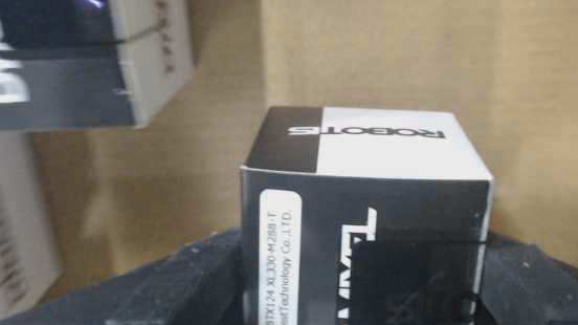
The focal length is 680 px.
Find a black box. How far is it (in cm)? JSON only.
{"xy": [367, 202], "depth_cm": 12.4}
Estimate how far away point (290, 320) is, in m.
0.134
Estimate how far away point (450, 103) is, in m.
0.183
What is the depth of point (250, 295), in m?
0.133
